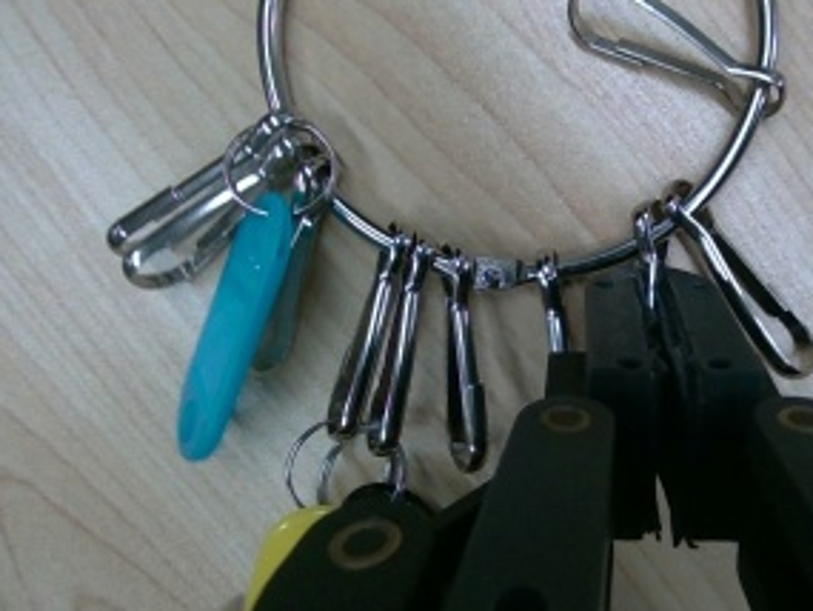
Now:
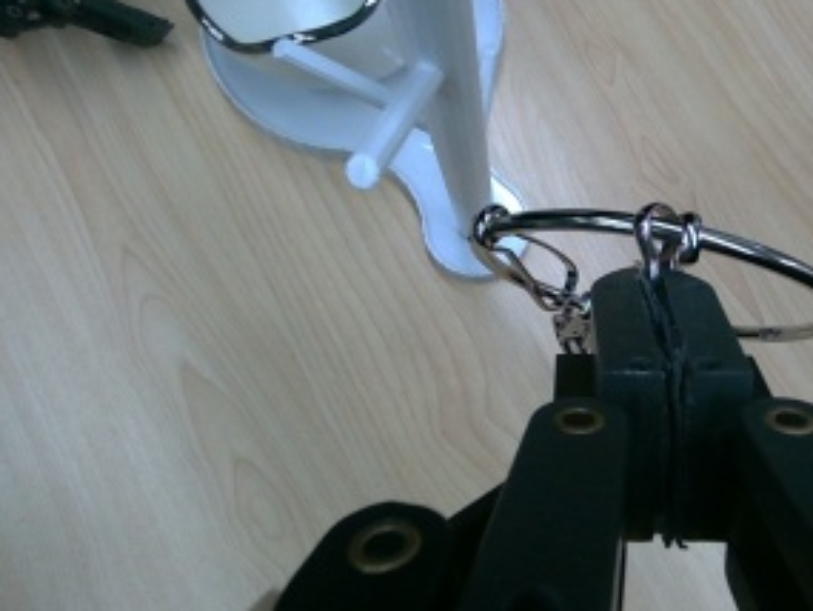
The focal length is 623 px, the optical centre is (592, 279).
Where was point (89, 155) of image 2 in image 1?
out of view
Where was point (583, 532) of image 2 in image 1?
on the gripper
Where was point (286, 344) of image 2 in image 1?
out of view
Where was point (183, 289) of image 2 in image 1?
out of view
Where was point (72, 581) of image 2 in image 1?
out of view
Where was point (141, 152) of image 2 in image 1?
out of view
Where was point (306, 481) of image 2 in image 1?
out of view
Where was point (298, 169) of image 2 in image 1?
out of view
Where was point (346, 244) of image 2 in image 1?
out of view
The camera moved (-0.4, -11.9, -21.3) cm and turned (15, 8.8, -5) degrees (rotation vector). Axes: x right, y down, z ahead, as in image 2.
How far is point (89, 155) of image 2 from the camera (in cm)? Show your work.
In image 1: out of view, so can't triangulate
Depth by eye ~ 33.0 cm
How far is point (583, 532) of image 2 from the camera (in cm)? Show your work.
In image 1: it moves with the camera, so can't triangulate
Depth by eye ~ 5.5 cm
